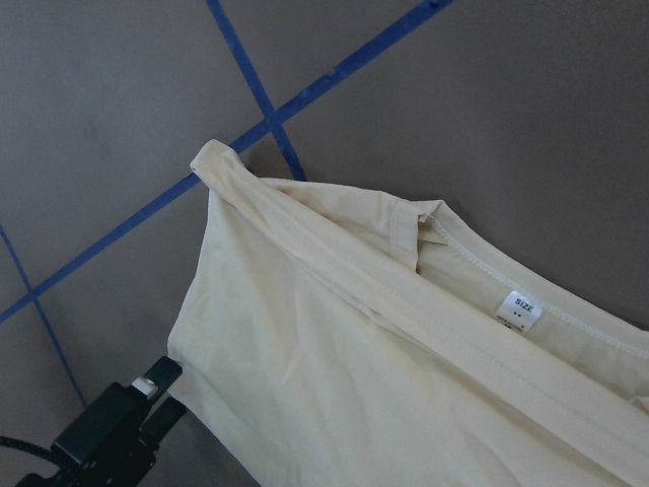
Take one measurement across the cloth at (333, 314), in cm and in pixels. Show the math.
Real size ≈ 30.5 cm
Edges: (179, 314), (607, 314)
Size in pixels = 607 − 179 = 428 px
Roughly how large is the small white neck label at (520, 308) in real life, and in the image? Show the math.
Real size ≈ 2.1 cm
Edges: (509, 327), (527, 298)
Size in pixels = √((527 − 509)² + (327 − 298)²) = 34 px
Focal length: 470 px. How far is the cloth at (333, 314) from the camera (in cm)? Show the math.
Depth = focal length × real size / size in pixels = 470 × 30.5 / 428 = 33.5 cm
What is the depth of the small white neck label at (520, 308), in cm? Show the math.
Depth = focal length × real size / size in pixels = 470 × 2.1 / 34 = 29.0 cm
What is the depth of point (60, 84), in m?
0.43
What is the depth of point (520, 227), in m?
0.27
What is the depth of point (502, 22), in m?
0.25
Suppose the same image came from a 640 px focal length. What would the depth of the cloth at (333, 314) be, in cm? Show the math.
Depth = focal length × real size / size in pixels = 640 × 30.5 / 428 = 45.6 cm
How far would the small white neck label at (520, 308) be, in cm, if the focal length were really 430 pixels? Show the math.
Depth = focal length × real size / size in pixels = 430 × 2.1 / 34 = 26.6 cm
